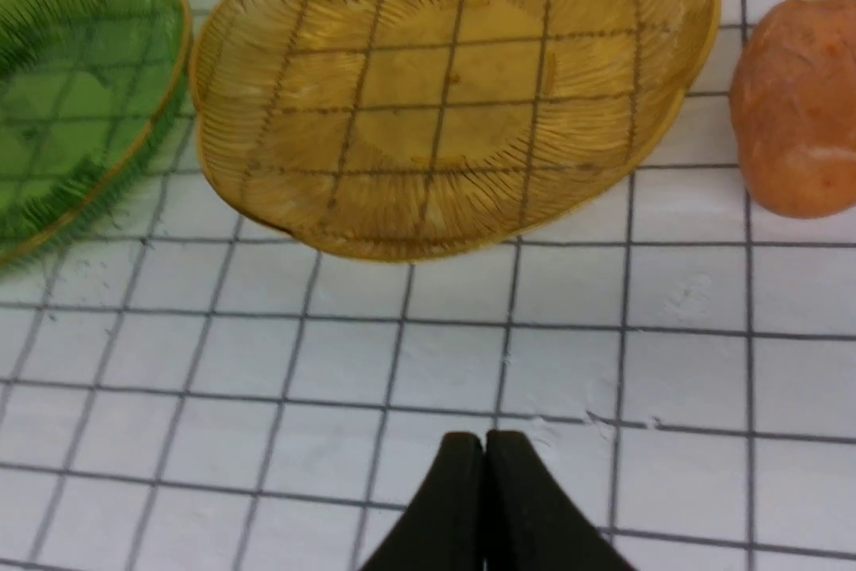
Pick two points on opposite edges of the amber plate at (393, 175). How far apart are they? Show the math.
Actual size ~ 22.2 cm
Opposite edges: (196, 131), (666, 131)
Size in the image = 666 - 196 = 470 px
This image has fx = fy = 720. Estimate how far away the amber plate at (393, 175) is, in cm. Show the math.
Distance from the camera = focal length * actual size / size in the image = 720 * 22.2 / 470 = 34.0 cm
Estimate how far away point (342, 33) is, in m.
0.406
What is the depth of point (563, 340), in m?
0.304
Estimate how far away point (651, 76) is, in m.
0.339
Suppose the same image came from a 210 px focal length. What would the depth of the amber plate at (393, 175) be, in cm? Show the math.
Distance from the camera = focal length * actual size / size in the image = 210 * 22.2 / 470 = 9.9 cm
